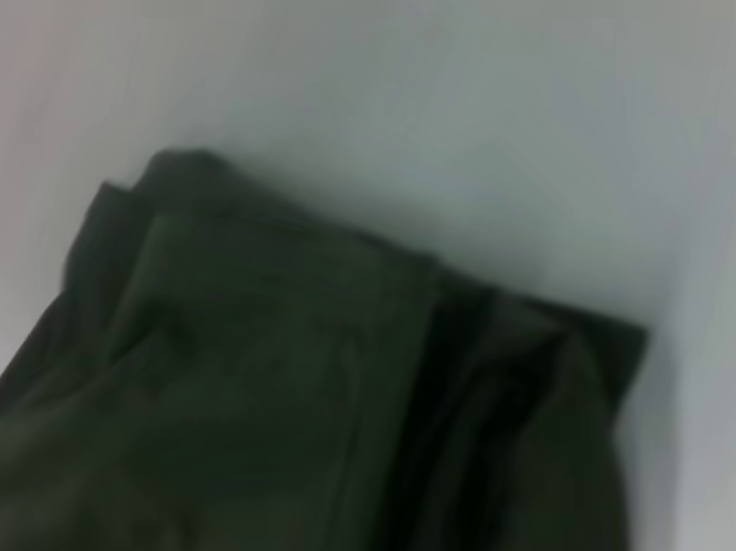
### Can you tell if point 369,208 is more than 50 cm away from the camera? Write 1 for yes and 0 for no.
0

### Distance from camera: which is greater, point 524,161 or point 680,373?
Point 524,161

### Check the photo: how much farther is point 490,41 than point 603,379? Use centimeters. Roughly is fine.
6 cm

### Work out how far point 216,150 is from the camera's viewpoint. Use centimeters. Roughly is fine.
42 cm

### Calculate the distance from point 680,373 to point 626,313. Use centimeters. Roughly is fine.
3 cm

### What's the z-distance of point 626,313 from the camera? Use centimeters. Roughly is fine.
29 cm

